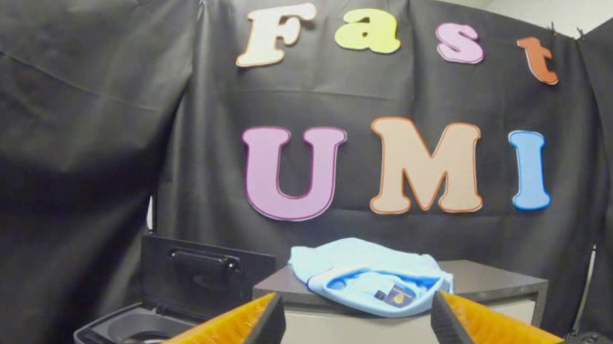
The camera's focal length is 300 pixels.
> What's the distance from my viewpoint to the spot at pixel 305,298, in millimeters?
266 millimeters
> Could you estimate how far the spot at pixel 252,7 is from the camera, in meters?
0.940 meters
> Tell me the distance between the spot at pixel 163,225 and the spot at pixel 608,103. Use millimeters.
1552 millimeters
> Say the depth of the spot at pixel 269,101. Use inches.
33.4 inches
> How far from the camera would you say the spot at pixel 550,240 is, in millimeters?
656 millimeters
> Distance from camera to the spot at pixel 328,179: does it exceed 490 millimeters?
Yes
